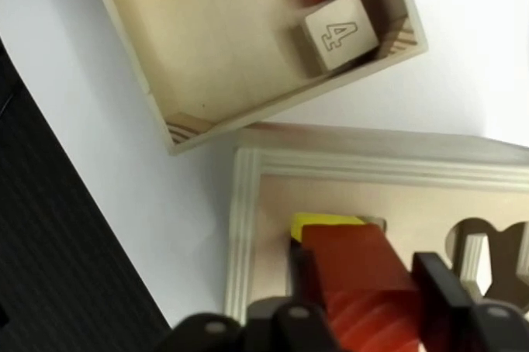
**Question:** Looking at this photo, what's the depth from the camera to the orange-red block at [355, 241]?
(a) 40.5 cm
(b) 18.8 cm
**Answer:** b

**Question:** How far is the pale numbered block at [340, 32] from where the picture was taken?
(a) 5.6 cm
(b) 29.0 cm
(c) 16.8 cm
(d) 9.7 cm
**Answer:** b

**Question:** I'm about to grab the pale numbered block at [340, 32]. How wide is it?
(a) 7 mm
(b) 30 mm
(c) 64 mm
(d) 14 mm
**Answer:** b

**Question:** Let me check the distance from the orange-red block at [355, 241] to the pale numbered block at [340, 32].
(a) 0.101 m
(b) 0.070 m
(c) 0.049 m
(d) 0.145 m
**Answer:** d

